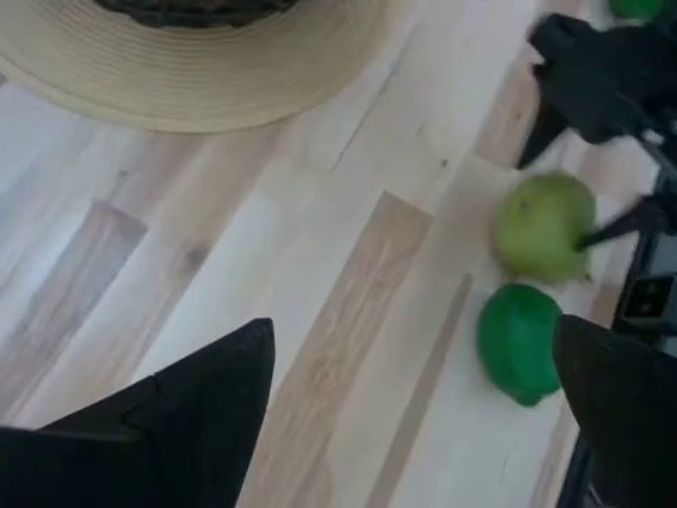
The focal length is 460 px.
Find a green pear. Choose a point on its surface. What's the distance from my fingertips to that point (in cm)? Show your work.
Where the fingertips would meet: pixel (415, 338), depth ≈ 11.0 cm
Green pear: pixel (547, 210), depth ≈ 32.7 cm
Ahead = object depth − fingertip depth = 32.7 − 11.0 = 21.7 cm
Right of the fingertips ≈ 11.5 cm
Down from the fingertips ≈ -5.3 cm
Distance = √(ahead² + right² + down²) = √(21.7² + 11.5² + (-5.3)²) = 25.1 cm
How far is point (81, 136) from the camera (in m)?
0.314
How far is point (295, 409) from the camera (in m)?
0.315
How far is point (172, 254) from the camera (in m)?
0.314
